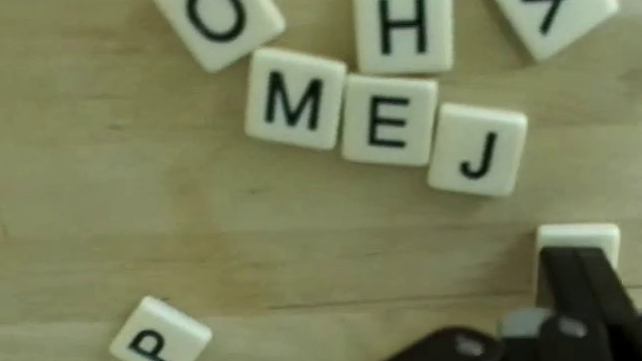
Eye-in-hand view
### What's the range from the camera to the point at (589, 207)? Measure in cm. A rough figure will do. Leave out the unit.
16

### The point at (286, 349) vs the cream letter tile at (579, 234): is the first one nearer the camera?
no

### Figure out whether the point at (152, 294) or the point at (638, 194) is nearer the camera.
point at (638, 194)

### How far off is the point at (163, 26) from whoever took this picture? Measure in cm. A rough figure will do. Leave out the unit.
15

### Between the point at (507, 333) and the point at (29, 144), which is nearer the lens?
point at (507, 333)

